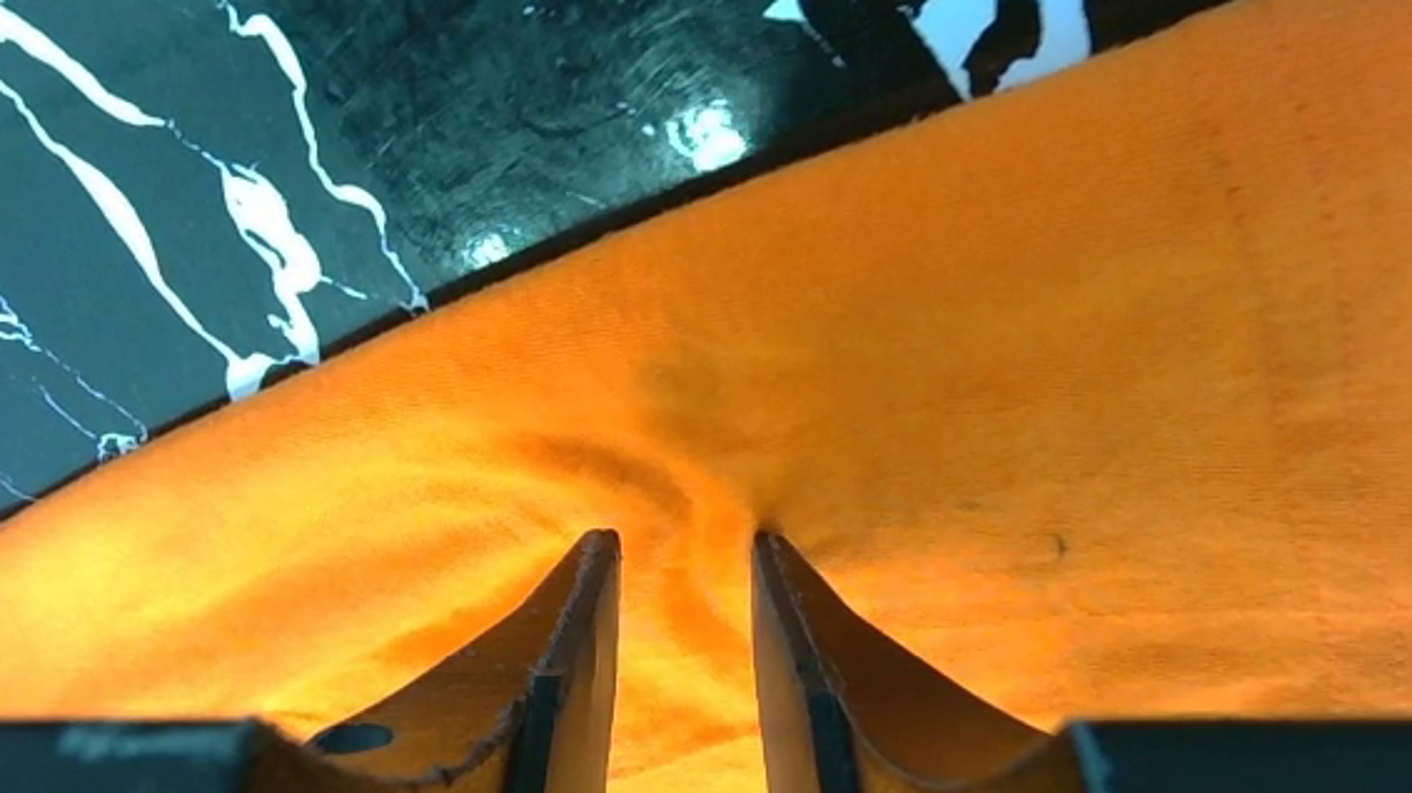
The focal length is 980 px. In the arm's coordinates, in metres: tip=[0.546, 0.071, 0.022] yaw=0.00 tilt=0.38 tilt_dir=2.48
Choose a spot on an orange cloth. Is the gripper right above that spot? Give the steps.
Orange cloth: at (1091, 365)
Where the gripper would land: (699, 517)
Error right in the picture ≈ 0.051 m
Error up in the picture ≈ 0.040 m
Picture right, in the arm's axes = (cos(yaw), sin(yaw)) = (cos(0.00), sin(0.00)) = (1.000, 0.000)
Picture up, in the arm's axes = (-sin(yaw), cos(yaw)) = (0.000, 1.000)
Move = error right * picture right + error up * picture up = 0.051 * (1.000, 0.000) + 0.040 * (0.000, 1.000) = (0.051, 0.040) m
Goal = tip + move = (0.546, 0.071) + (0.051, 0.040) = (0.597, 0.111) m
Length of the move = sqrt(0.051^2 + 0.040^2) = 0.065 m
Lined up (within 0.02 m)? 0.065 >= 0.02, so no
